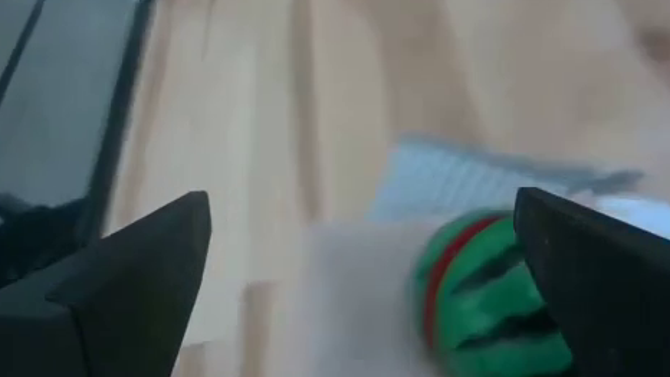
Q: lateral/vertical alignment correction for the round green-striped toy watermelon at 488,327
(a) 4cm to the left / 4cm up (b) 4cm to the right / 4cm up (c) 4cm to the left / 4cm down (d) 4cm to the right / 4cm down
A: d
